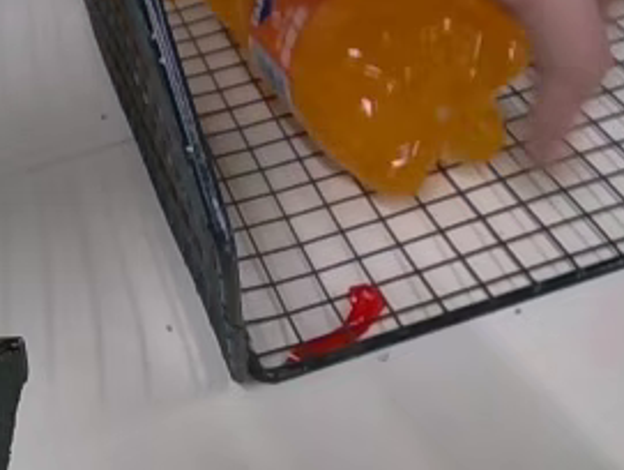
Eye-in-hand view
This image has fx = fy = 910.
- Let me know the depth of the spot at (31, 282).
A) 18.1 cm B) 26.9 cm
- B)
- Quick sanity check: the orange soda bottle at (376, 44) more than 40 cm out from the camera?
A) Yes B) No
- B)
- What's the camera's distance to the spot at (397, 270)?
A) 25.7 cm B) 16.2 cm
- A)
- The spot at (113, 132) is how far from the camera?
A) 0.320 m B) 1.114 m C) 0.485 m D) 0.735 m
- A)
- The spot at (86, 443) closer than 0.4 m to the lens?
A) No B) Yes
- B)
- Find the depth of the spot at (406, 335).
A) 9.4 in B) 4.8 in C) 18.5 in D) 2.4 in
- A)
